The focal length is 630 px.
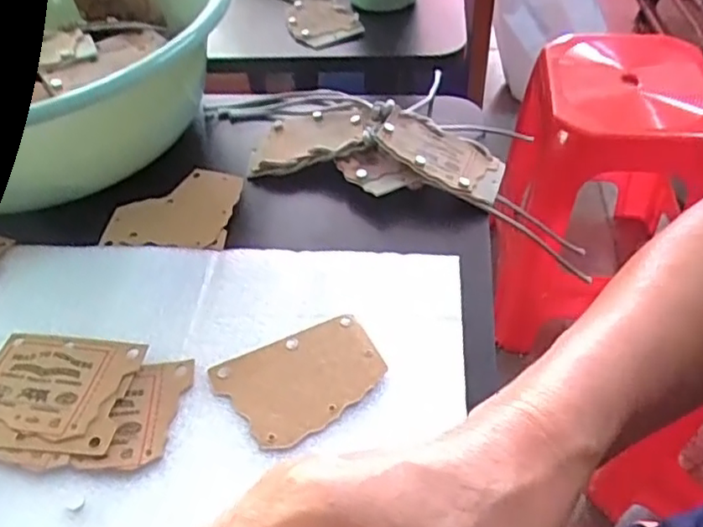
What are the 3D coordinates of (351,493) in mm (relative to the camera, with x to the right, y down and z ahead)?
(0, 61, 168)

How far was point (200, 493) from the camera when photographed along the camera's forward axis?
0.877 ft

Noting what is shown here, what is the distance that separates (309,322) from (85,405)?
115mm

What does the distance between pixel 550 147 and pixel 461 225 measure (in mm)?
742

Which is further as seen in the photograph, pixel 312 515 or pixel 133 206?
pixel 133 206

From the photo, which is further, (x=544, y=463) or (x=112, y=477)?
(x=112, y=477)

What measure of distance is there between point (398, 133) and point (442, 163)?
36 mm

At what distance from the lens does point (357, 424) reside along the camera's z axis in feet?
0.94

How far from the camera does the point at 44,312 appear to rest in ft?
1.13

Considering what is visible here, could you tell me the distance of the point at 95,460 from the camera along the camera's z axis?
0.917 feet

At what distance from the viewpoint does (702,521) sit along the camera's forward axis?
402 mm

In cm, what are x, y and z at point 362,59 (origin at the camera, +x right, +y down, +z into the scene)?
(1.0, -18.1, 55.7)

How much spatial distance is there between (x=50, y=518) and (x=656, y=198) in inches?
53.77

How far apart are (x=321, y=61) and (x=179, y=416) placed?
0.38 metres

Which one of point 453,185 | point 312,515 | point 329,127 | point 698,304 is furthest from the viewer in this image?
point 329,127

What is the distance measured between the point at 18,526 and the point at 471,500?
0.652ft

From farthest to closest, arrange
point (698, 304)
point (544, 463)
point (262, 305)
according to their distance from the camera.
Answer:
point (262, 305) > point (698, 304) > point (544, 463)

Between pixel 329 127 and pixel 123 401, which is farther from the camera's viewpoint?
pixel 329 127

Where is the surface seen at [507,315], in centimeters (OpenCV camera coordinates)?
(28.7, 9.5, 115.7)

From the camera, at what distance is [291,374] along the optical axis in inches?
12.05

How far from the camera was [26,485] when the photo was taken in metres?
0.27

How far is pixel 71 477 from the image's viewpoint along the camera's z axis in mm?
276

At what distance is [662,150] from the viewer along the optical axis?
93.2 centimetres
